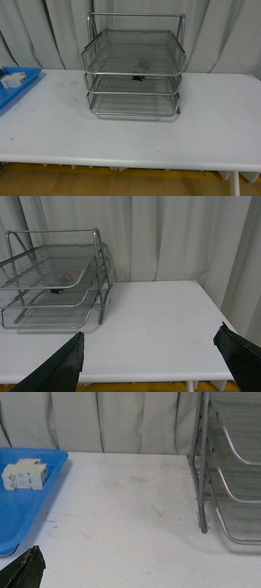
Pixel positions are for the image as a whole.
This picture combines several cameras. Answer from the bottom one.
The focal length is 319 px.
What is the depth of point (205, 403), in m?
0.52
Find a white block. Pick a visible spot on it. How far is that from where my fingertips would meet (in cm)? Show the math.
Where the fingertips would meet: pixel (166, 551), depth ≈ 10.2 cm
White block: pixel (25, 474), depth ≈ 60.3 cm
Ahead = object depth - fingertip depth = 60.3 - 10.2 = 50.1 cm
Right of the fingertips ≈ -22.4 cm
Down from the fingertips ≈ -4.0 cm
Total distance = √(ahead² + right² + down²) = √(50.1² + (-22.4)² + (-4.0)²) = 55.0 cm
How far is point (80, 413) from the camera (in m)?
0.69
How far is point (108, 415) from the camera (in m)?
0.70
